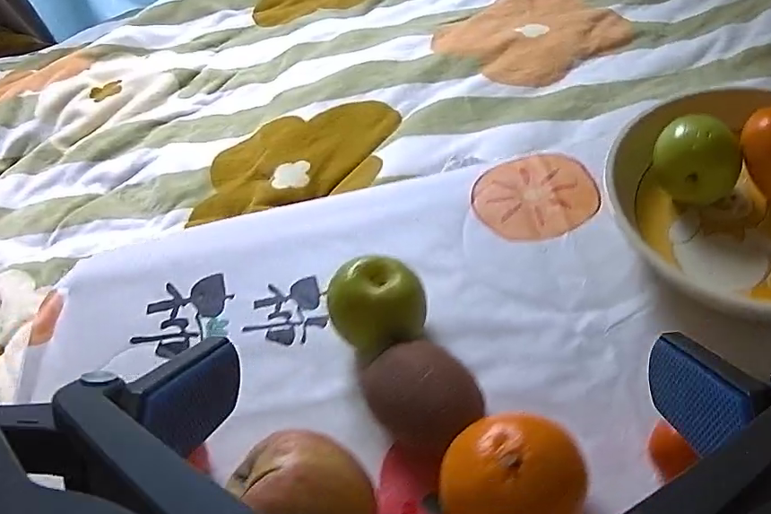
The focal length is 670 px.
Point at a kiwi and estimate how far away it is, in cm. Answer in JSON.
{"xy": [421, 393], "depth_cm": 29.8}
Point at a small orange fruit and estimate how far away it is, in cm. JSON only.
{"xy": [511, 470], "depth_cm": 24.3}
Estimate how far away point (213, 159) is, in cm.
87.1
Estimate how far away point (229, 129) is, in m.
0.92
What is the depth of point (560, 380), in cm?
32.6
